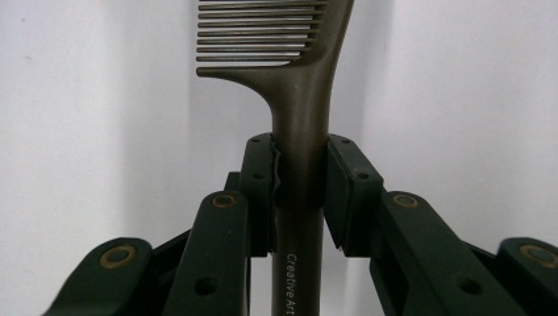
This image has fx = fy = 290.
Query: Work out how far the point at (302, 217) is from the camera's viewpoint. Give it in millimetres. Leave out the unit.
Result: 95
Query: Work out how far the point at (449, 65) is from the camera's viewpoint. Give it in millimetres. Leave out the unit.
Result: 141
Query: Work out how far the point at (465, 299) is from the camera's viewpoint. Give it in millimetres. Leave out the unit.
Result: 46
